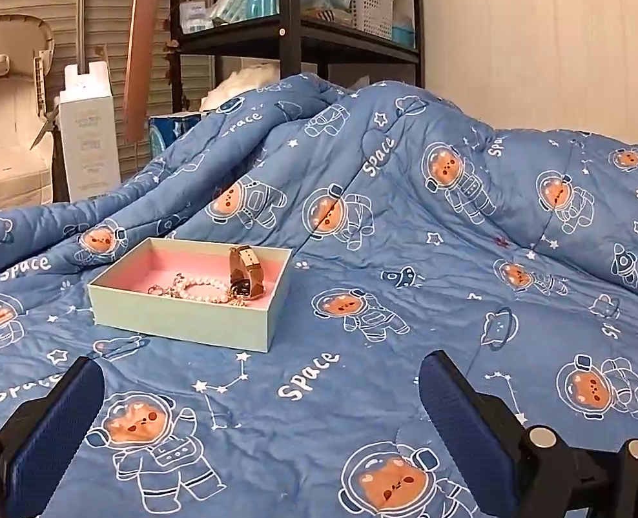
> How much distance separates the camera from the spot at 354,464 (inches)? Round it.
10 in
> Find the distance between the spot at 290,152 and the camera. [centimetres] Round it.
55 cm
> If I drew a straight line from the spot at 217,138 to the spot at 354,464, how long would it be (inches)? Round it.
21 in
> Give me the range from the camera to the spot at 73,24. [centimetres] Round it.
122 cm
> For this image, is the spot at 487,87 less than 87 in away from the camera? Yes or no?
yes
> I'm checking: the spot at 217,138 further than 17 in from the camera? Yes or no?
yes
